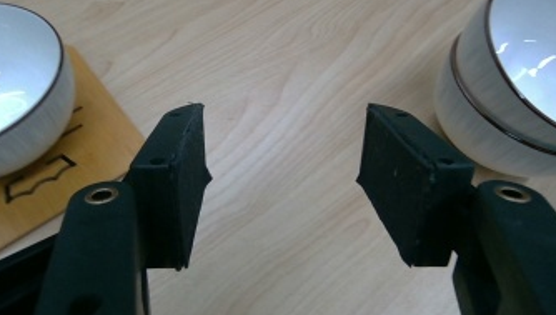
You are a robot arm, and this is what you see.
For this image, determine the depth of the coaster @ (47, 180). Round it. Write numbers in words.
Answer: Twenty-three centimetres
Depth of the surface at (551, 40) from the viewer? Round it. Write numbers in words.
Answer: Twenty-one centimetres
depth of the surface at (75, 244)
Round it. Write numbers in words.
Answer: Six centimetres
i need the depth for the surface at (408, 29)
Round it. Write numbers in words.
Answer: Thirty-five centimetres
